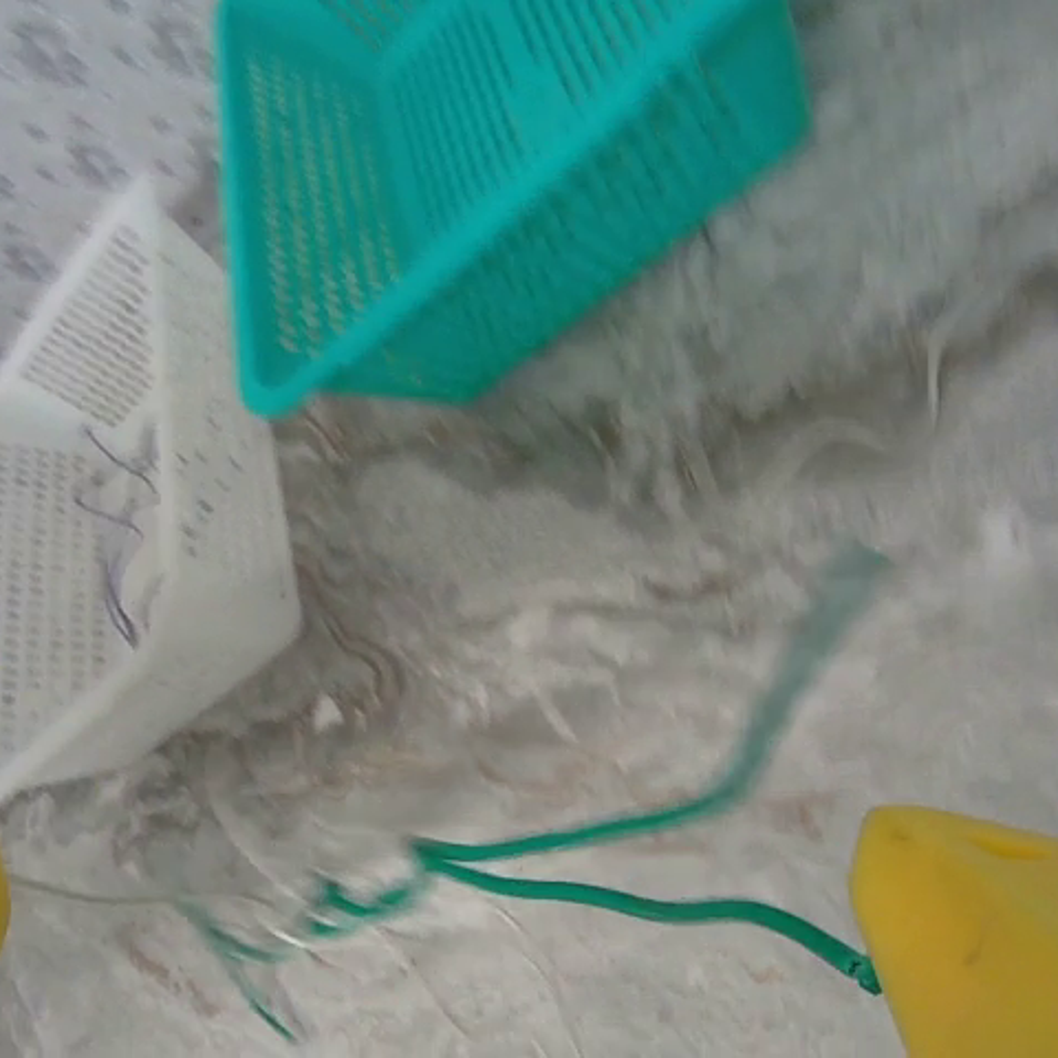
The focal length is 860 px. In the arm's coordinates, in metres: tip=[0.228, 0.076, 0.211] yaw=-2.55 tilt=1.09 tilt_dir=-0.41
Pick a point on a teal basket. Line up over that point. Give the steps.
Teal basket: pixel (452, 170)
Spot straight below the gripper: (995, 867)
Error right in the image ≈ -0.169 m
Error up in the image ≈ 0.363 m
Image right, in the arm's axes = (cos(yaw), sin(yaw)) = (cos(-2.55), sin(-2.55)) = (-0.830, -0.558)
Image up, in the arm's axes = (-sin(yaw), cos(yaw)) = (0.558, -0.830)
Move = error right × image right + error up × image up = -0.169 × (-0.830, -0.558) + 0.363 × (0.558, -0.830) = (0.343, -0.207) m
New position = tip + move = (0.228, 0.076) + (0.343, -0.207) = (0.571, -0.131) m
Distance to move = √(0.343² + (-0.207)²) = 0.401 m
Lined up before moving (within 0.02 m)? 0.401 ≥ 0.02, so no
